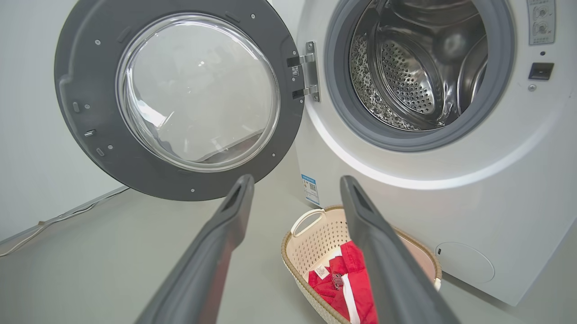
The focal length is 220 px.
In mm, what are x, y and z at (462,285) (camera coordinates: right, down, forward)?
(391, 240, 464)

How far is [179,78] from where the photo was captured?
371 millimetres

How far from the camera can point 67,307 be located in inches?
22.95

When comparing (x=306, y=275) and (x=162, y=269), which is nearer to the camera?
(x=306, y=275)

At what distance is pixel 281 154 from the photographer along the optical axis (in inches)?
21.02

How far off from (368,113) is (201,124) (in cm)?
36.1

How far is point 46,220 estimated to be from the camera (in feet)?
2.965

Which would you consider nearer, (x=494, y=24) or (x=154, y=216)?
(x=494, y=24)

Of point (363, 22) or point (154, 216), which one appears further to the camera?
point (154, 216)

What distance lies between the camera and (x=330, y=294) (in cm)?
45.5

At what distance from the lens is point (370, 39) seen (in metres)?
0.446

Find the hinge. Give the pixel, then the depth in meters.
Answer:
(306, 72), 0.510 meters

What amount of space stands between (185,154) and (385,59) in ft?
1.475

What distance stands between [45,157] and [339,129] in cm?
109.0

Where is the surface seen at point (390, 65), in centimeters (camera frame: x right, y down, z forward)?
(22.6, -23.7, 46.3)

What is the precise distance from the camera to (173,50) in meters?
0.352

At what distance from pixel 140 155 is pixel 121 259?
541mm

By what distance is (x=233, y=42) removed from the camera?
1.244 feet
